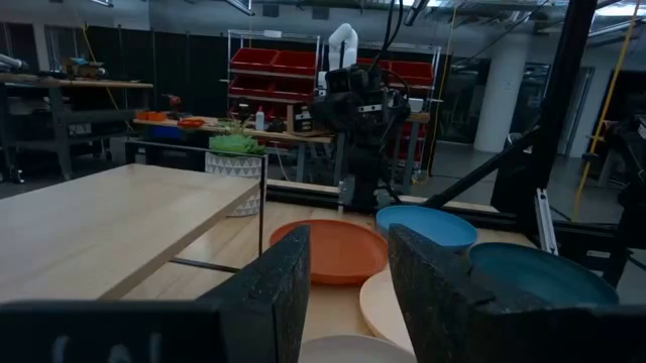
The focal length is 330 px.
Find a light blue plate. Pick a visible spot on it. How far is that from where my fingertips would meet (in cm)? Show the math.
Where the fingertips would meet: at (355, 242), depth ≈ 11.0 cm
Light blue plate: at (442, 227), depth ≈ 68.5 cm
Ahead = object depth - fingertip depth = 68.5 - 11.0 = 57.5 cm
Right of the fingertips ≈ 23.5 cm
Down from the fingertips ≈ 7.0 cm
Distance = √(ahead² + right² + down²) = √(57.5² + 23.5² + 7.0²) = 62.5 cm
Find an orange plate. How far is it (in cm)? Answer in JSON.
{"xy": [348, 247], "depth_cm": 57.4}
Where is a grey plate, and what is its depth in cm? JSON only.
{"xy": [337, 348], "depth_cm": 34.9}
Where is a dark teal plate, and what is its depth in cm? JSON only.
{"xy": [543, 273], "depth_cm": 54.5}
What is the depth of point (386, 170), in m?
0.755
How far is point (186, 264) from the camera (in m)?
0.479
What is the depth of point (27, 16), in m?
3.704
